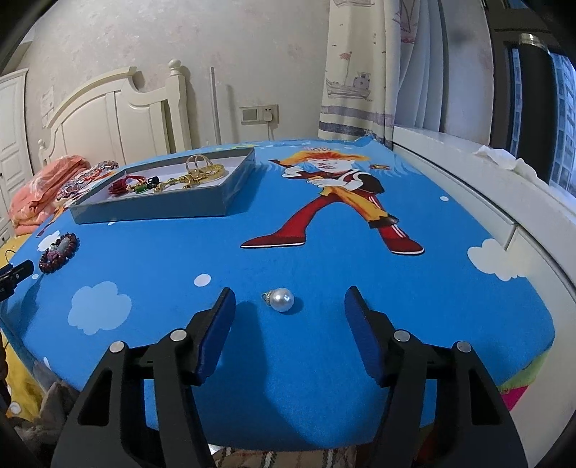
- Which image half, left or right, should the arm drop a lid in so it shares a side with the part of the tray at pixel 154,210?
- left
- Before grasping, the arm should get the tray at pixel 154,210 into the image centre. Should the camera yaw left or right?
- left
